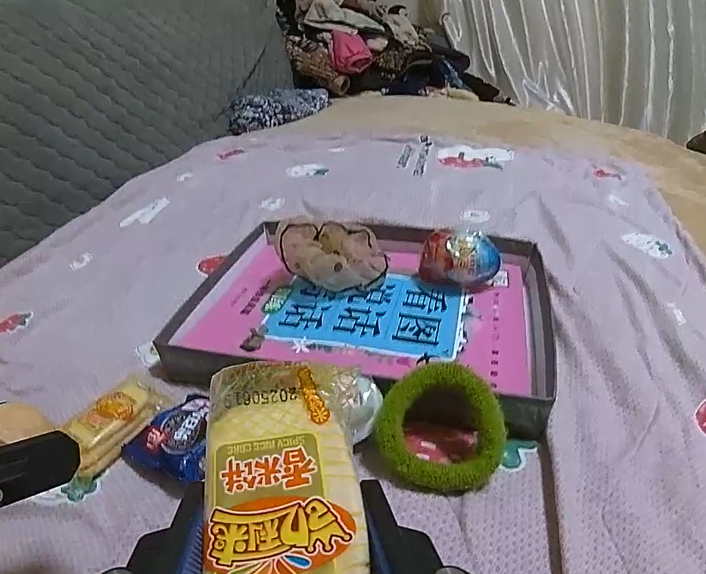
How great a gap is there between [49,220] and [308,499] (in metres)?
0.860

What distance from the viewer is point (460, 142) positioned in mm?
891

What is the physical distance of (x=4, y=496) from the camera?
92 mm

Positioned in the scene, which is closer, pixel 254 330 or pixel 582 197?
pixel 254 330

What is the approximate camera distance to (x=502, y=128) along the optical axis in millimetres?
1094

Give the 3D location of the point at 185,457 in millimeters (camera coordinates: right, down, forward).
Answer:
(-101, 102, 245)

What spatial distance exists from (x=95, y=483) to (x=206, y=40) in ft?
4.428

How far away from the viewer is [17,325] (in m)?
0.406

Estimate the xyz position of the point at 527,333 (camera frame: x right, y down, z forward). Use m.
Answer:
(0.150, 0.034, 0.365)

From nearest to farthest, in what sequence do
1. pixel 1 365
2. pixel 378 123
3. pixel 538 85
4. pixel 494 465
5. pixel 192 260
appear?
pixel 494 465
pixel 1 365
pixel 192 260
pixel 378 123
pixel 538 85

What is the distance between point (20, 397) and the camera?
315 mm

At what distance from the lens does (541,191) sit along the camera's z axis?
2.082ft

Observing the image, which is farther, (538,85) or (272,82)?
(538,85)

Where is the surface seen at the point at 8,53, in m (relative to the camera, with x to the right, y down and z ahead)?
(-0.625, -0.509, 0.605)

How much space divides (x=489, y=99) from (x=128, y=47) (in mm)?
1635

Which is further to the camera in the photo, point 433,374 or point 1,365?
point 1,365

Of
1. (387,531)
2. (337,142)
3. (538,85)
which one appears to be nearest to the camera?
(387,531)

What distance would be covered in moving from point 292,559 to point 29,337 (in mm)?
452

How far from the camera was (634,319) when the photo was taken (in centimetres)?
37.6

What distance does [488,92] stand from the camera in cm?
199.8

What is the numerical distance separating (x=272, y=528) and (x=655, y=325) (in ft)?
1.370

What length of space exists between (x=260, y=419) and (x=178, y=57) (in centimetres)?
127.0

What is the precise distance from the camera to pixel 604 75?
6.823ft
